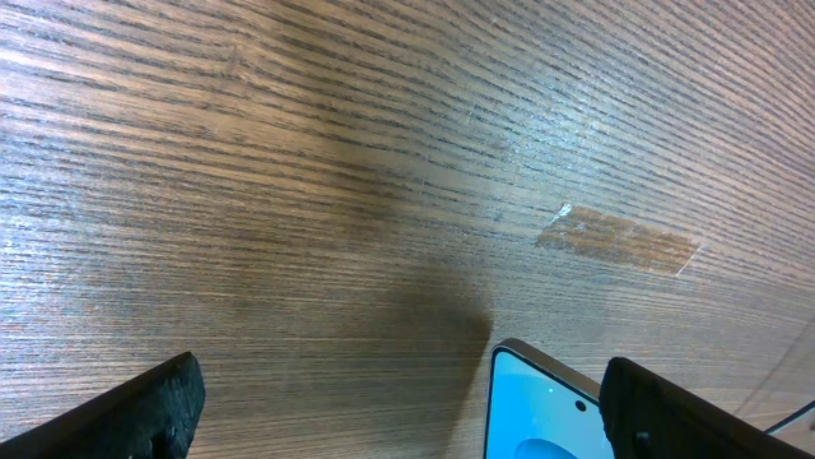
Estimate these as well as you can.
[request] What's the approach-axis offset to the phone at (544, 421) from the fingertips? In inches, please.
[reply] Roughly 1.0 inches.
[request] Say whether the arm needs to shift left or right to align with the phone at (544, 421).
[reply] Right.
